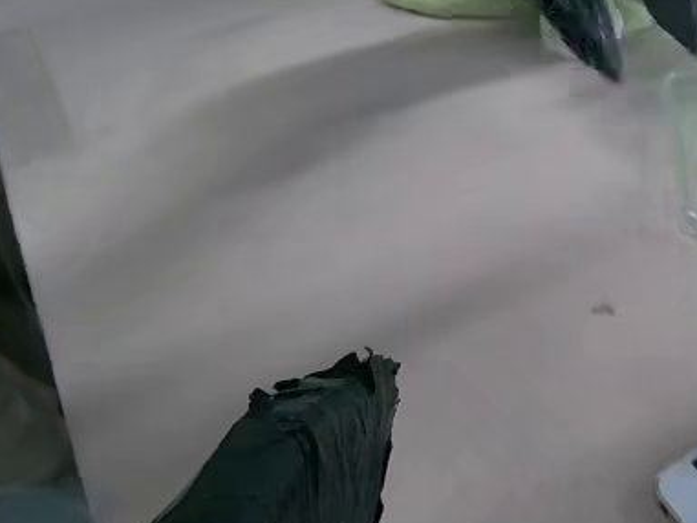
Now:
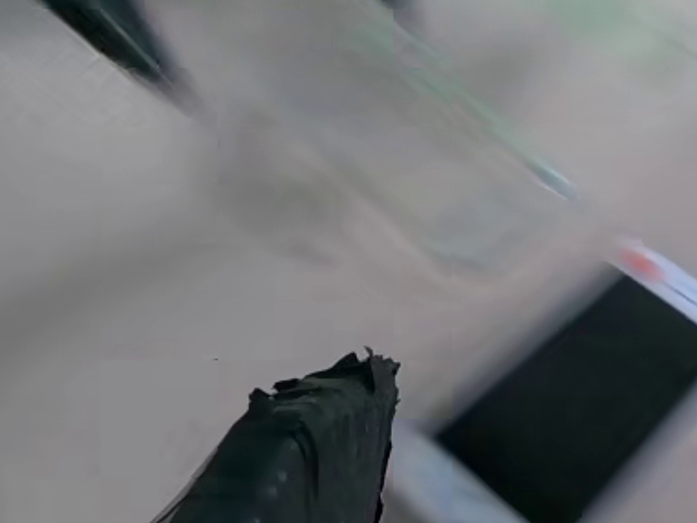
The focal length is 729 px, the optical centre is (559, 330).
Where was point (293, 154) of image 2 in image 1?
[597, 225]
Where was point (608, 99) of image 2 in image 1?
out of view
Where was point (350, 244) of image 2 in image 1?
[638, 302]
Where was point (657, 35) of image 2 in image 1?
out of view
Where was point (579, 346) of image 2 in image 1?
out of view
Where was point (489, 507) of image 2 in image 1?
out of view
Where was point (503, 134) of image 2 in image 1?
out of view
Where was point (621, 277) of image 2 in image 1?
out of view
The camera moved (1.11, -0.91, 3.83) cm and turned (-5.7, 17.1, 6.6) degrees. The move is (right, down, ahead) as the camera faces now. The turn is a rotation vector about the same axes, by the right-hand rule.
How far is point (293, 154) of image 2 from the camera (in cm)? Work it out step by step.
Same point in image 1: (597, 225)
Lens distortion: small
Corrected for the turn = (597, 225) rotated by (5.7, -17.1, -6.6) degrees = (357, 154)
Disparity in x = 357 - 293 = 64 px
Pixels from centre = 357 - 559 = -202 px
Depth = (focal length * move right - pixels from centre * move ahead) / disparity = (729 * 1.11 - (-202) * 3.83) / 64 = (809.19 - (-773.66)) / 64 = 1582.85 / 64 = 24.7 cm
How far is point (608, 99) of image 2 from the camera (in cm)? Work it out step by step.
Same point in image 1: out of view, so can't triangulate
Depth ~ 28.5 cm
